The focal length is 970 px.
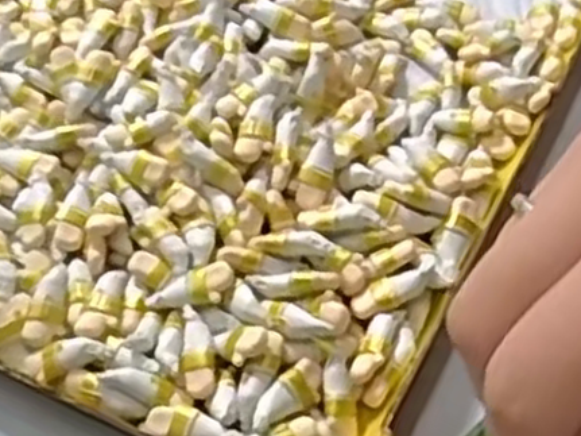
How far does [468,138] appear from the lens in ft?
0.889

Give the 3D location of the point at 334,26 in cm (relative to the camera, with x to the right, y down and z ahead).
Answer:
(1.3, -5.8, 28.8)

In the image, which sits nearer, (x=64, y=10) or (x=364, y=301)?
(x=364, y=301)

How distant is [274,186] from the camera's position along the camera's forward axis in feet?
0.826

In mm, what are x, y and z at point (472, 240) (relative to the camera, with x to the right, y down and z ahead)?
(45, 6, 244)

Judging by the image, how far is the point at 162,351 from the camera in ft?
0.745

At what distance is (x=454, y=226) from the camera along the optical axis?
0.244m

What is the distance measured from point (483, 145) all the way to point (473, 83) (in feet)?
0.082

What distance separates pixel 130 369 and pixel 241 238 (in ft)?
0.139

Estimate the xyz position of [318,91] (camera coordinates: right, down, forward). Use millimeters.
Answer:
(8, -36, 273)

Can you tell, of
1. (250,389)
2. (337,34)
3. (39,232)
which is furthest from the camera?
(337,34)

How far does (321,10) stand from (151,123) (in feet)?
0.238

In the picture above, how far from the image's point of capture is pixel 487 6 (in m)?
0.307

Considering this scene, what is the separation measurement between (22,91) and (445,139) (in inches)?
4.88

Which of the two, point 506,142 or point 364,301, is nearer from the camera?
point 364,301

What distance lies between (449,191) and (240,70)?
67mm

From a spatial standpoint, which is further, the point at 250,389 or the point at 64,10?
the point at 64,10

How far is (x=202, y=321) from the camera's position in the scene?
0.768 feet

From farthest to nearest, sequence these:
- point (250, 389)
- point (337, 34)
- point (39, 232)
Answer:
1. point (337, 34)
2. point (39, 232)
3. point (250, 389)

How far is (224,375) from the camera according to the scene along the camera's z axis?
22.7 centimetres

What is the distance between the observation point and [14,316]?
0.778 ft

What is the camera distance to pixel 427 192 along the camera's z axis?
251 millimetres
